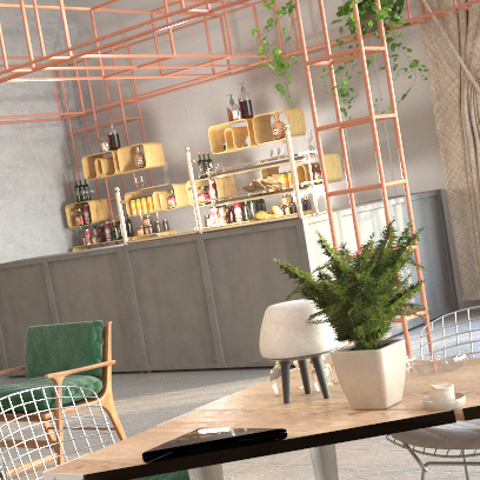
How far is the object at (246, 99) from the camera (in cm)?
1101.6
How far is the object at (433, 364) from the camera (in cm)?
336.2
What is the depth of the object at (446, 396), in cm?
282.8
